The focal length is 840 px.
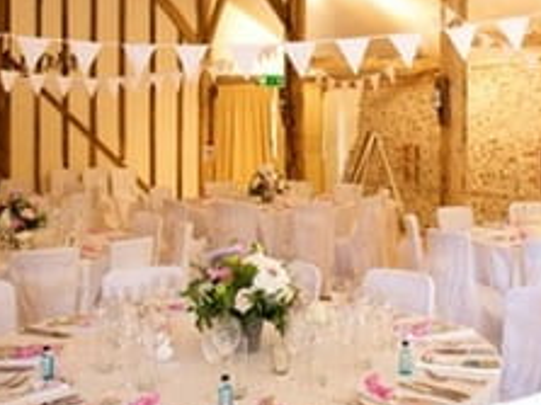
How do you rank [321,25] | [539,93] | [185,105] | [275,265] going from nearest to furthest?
[275,265] < [539,93] < [321,25] < [185,105]

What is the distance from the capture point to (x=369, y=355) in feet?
9.53

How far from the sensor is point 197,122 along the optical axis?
13.6 m

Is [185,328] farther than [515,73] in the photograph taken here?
No

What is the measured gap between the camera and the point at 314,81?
40.5ft

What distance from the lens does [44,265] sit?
183 inches

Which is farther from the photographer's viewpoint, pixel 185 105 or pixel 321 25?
pixel 185 105

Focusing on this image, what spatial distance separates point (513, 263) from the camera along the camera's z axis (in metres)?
5.21

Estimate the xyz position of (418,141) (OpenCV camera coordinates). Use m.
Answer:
(1.98, -0.82, 11.12)

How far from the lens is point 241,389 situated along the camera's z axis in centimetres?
263

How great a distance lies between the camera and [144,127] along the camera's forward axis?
43.4ft

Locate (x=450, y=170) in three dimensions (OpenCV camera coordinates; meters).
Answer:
(1.58, -0.28, 7.33)

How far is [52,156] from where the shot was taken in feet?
41.5

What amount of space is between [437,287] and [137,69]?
8470 millimetres

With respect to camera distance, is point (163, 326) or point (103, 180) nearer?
point (163, 326)

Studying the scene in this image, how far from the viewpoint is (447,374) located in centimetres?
274

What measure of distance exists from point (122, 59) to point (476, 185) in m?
5.66

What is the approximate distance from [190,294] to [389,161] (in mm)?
9041

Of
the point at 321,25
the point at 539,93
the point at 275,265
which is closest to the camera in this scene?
the point at 275,265

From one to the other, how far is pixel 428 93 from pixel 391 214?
3253 mm

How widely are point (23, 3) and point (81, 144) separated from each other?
225 centimetres

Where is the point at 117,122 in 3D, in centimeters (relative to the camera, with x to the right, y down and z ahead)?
(-235, -126, 1300)

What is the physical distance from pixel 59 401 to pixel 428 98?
894 centimetres
